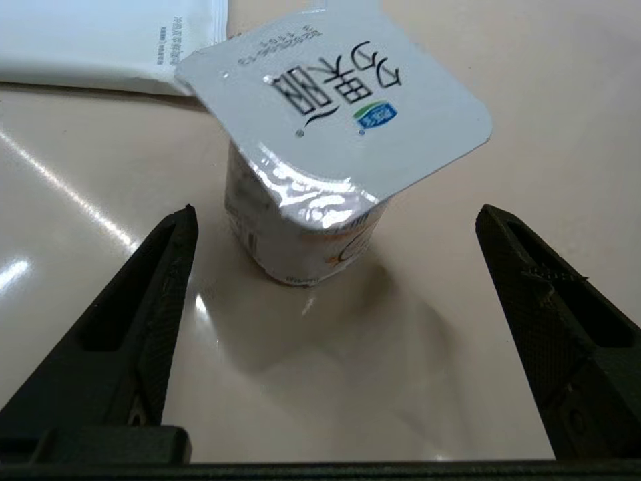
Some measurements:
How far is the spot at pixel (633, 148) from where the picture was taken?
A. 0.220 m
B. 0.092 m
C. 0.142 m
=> A.
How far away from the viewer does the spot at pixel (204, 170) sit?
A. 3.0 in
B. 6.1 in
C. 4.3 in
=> B.
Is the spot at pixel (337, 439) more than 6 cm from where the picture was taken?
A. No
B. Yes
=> B.
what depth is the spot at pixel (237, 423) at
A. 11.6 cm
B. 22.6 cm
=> A.
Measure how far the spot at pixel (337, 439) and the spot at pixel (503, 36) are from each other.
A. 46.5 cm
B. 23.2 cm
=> B.
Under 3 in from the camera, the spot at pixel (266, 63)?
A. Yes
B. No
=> B.
